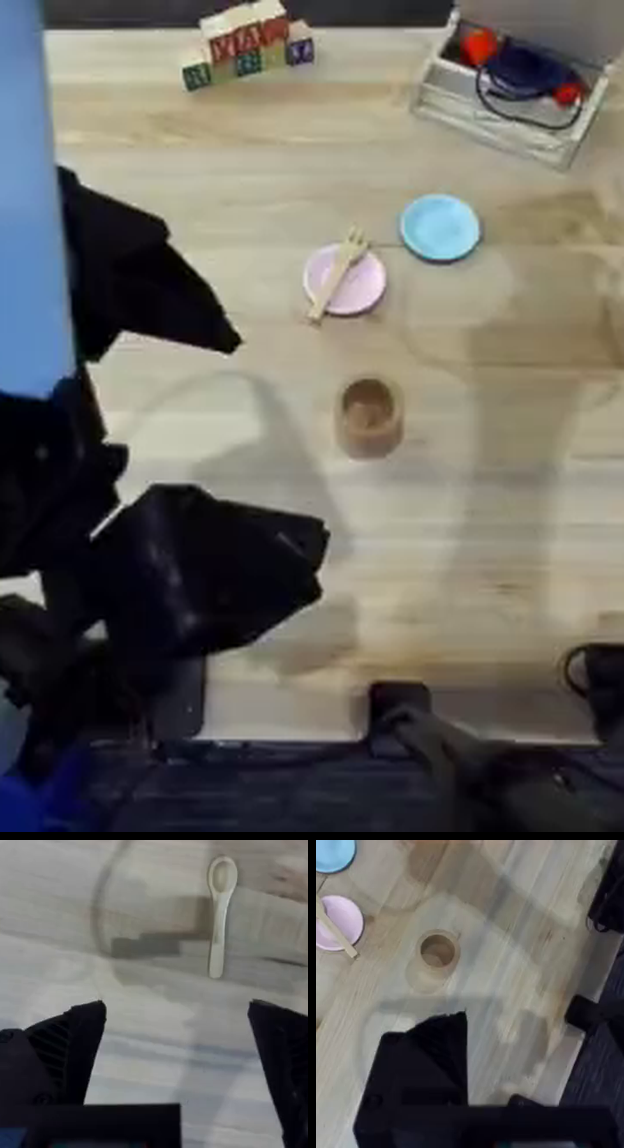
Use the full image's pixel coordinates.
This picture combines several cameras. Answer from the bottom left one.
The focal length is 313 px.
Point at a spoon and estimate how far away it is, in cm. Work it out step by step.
Position in the image: (219, 913)
Edge pixels: (222, 856), (222, 975)
Size in the image = 975 - 856 = 119 px
Real size: about 11.1 cm
Depth = focal length * real size / size in the image = 313 * 11.1 / 119 = 29.2 cm
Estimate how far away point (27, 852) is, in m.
0.264
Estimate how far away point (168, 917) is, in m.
0.291
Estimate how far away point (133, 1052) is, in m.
0.352
